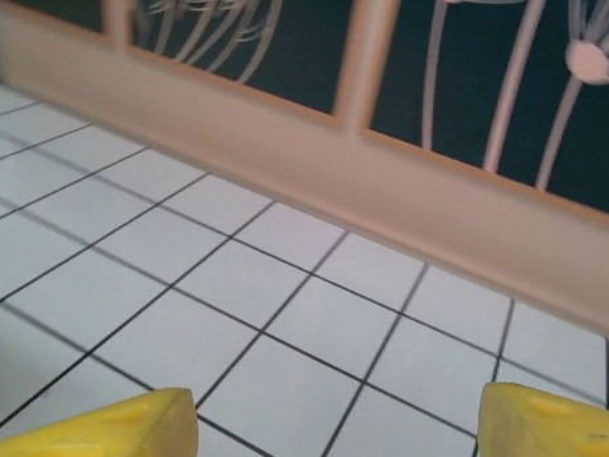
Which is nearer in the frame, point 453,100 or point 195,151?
point 453,100

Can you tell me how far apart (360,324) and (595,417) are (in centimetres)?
42.9

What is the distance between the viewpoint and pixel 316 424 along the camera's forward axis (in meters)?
0.401

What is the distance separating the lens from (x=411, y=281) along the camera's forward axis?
0.563 meters

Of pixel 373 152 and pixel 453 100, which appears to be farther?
pixel 373 152

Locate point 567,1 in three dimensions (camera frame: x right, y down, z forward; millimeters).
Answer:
(237, -205, 459)

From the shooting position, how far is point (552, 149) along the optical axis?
0.519m

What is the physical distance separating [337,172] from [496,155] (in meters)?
0.191

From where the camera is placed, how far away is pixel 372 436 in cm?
39.9

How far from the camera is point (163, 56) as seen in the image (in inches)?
27.39

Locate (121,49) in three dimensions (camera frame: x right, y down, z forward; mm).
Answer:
(-249, -244, 723)

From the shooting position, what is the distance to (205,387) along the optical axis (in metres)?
0.414

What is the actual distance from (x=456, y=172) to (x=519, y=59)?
0.135 metres

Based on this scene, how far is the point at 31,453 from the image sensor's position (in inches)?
2.82

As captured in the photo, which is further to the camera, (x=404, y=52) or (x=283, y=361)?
(x=404, y=52)

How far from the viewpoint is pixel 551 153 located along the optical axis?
521 mm

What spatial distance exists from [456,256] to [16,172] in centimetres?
52.3

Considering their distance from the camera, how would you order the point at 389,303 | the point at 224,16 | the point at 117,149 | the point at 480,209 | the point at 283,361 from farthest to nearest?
the point at 117,149 > the point at 224,16 > the point at 480,209 > the point at 389,303 > the point at 283,361

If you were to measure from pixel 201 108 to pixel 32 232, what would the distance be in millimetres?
271

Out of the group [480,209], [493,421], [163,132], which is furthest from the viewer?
[163,132]

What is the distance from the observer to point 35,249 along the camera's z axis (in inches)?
20.20

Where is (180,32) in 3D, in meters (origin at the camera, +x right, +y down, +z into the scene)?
(-0.156, -0.248, 0.666)

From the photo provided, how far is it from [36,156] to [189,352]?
369 mm
